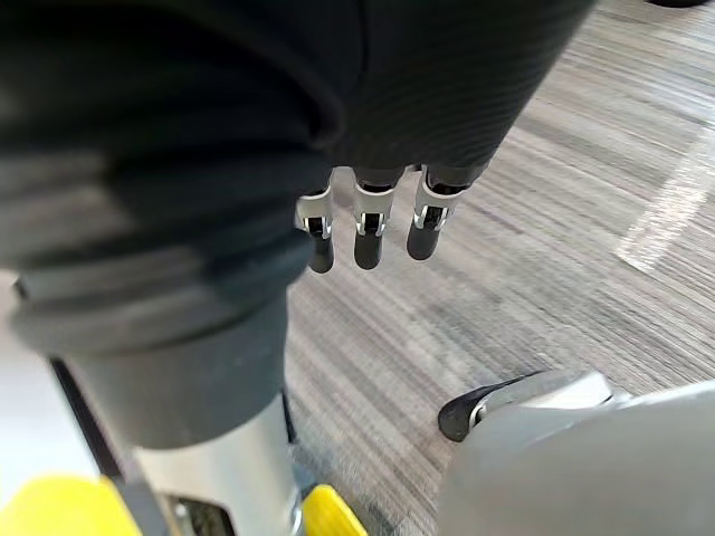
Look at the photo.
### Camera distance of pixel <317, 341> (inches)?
Approximately 25.8 in.

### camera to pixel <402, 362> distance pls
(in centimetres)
It's 58.4 cm away.

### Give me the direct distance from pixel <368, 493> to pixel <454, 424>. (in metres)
Best guess: 0.188 m.

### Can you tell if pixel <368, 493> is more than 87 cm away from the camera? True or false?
False.

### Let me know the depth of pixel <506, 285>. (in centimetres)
Estimated at 56.0 cm.

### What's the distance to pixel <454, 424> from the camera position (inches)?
Close to 19.5 in.

